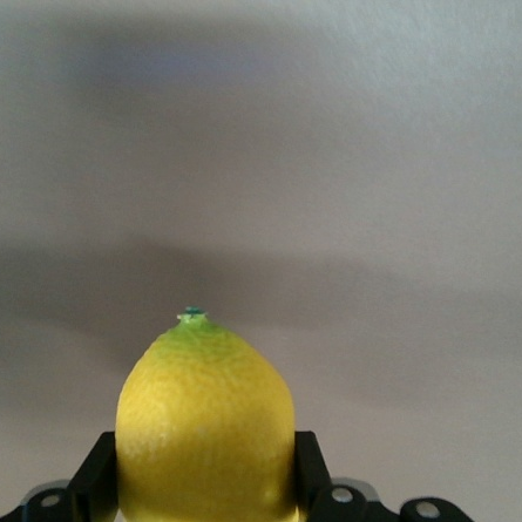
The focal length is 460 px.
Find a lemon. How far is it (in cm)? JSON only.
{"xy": [205, 421], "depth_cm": 13.4}
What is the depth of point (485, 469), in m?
0.276
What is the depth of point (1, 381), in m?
0.279
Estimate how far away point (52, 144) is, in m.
0.211
